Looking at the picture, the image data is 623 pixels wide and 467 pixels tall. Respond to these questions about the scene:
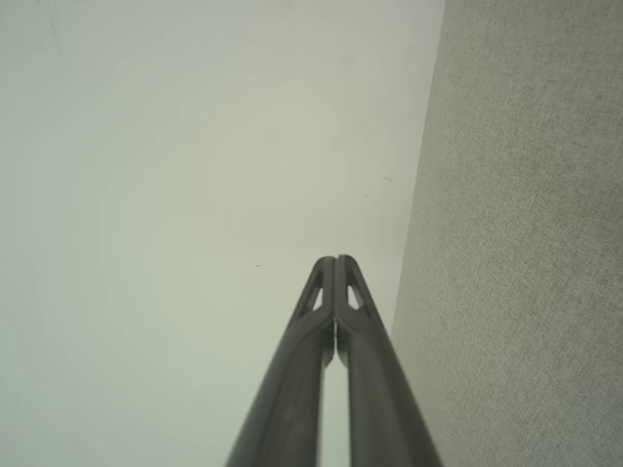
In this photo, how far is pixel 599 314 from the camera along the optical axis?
13.7 centimetres

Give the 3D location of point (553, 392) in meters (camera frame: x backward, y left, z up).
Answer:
(-0.159, -0.126, -0.083)

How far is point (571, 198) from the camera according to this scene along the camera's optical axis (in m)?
0.156

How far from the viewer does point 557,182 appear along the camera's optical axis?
16.6 cm

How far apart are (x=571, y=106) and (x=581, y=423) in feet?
0.510

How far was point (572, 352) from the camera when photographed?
149mm

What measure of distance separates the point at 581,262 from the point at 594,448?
0.086m

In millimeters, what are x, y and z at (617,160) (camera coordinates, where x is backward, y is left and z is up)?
(-132, -130, 32)

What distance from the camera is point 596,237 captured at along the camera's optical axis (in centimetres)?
14.1

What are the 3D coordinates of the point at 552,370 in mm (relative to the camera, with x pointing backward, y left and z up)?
(-162, -127, -72)

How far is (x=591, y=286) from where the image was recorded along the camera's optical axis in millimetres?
142

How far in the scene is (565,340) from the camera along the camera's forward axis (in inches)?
6.10

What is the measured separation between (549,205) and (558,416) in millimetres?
111

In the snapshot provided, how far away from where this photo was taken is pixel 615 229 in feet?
0.431

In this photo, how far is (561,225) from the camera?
0.530ft
